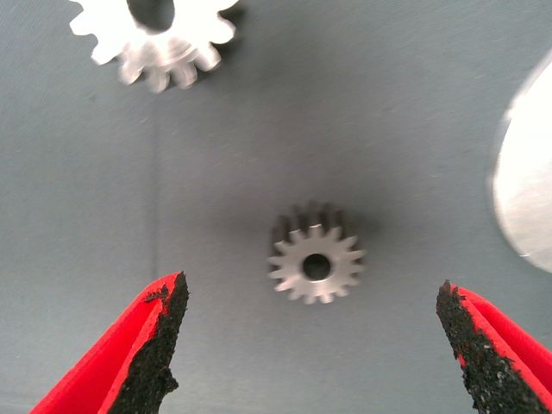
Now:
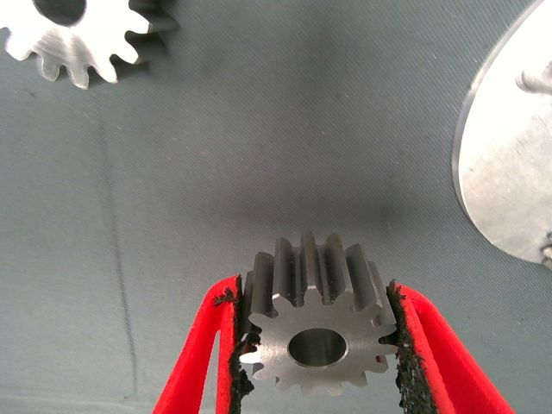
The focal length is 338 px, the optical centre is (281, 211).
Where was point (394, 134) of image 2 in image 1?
[436, 148]
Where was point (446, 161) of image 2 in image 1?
[482, 176]
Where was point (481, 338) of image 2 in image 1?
hidden
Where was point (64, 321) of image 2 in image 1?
[90, 326]
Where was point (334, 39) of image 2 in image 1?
[386, 57]
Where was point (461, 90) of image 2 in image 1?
[500, 109]
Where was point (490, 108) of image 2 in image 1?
[527, 126]
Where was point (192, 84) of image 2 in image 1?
[249, 94]
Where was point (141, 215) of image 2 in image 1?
[183, 219]
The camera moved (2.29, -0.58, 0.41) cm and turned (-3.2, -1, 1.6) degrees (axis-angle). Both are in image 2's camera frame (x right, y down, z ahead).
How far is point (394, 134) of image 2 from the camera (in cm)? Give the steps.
Match in image 1: (436, 148)
Lens distortion: small
Corrected for the turn = (436, 148) rotated by (3.2, 1, -1.6) degrees = (443, 123)
Parallax in x = 443 − 394 = 49 px
Pixels from centre = 443 − 281 = 162 px
Depth = (focal length × move right − pixels from centre × move ahead) ÷ parallax = (338 × 2.29 − 162 × 0.41) ÷ 49 = (774.02 − 66.42) ÷ 49 = 707.6 ÷ 49 = 14.4 cm
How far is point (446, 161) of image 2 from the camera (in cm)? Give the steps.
Match in image 1: (482, 176)
Lens distortion: small
Corrected for the turn = (482, 176) rotated by (3.2, 1, -1.6) degrees = (490, 151)
Parallax in x = 490 − 446 = 44 px
Pixels from centre = 490 − 281 = 209 px
Depth = (focal length × move right − pixels from centre × move ahead) ÷ parallax = (338 × 2.29 − 209 × 0.41) ÷ 44 = (774.02 − 85.69) ÷ 44 = 688.33 ÷ 44 = 15.6 cm
